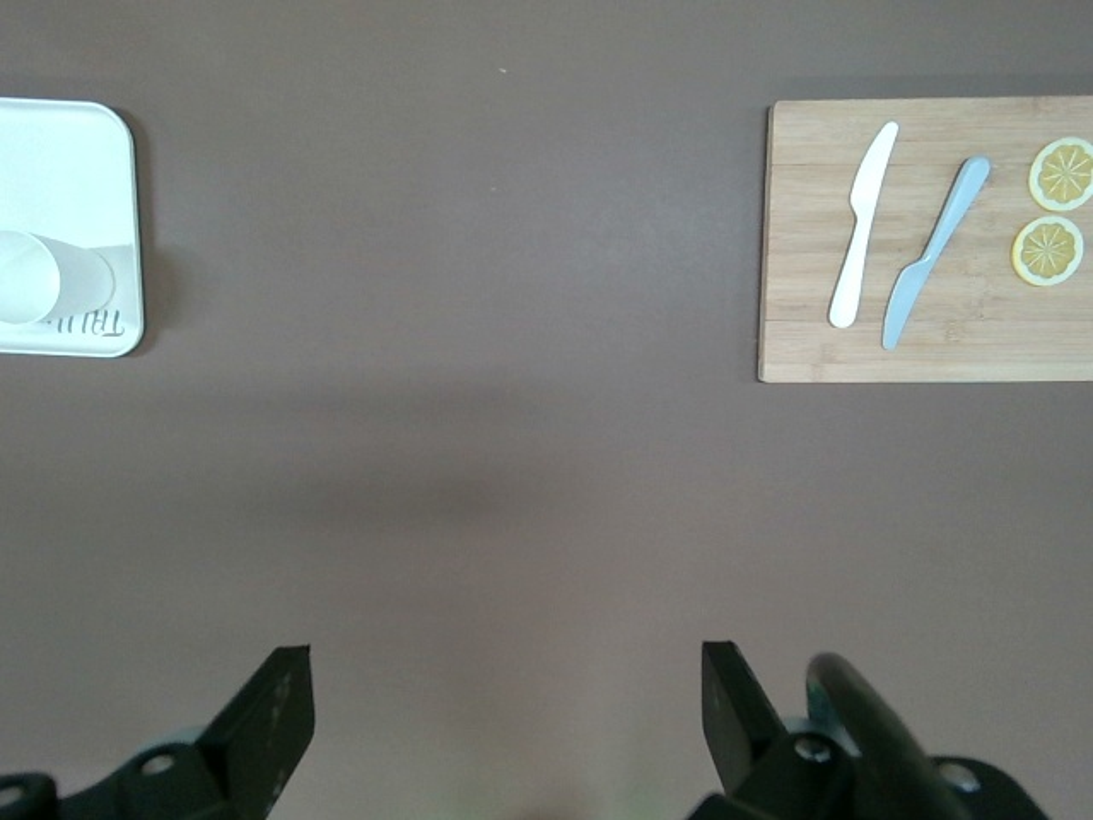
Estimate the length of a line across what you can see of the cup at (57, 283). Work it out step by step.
Actual size ≈ 6.3 cm
Opposite edges: (57, 240), (57, 316)
Size in the image = 316 - 240 = 76 px
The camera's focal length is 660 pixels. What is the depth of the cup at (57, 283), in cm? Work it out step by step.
Depth = focal length * actual size / size in the image = 660 * 6.3 / 76 = 54.7 cm
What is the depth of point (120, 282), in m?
0.593
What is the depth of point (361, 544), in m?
0.638
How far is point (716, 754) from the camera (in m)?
0.136
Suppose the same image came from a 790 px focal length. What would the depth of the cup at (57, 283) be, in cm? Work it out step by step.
Depth = focal length * actual size / size in the image = 790 * 6.3 / 76 = 65.5 cm
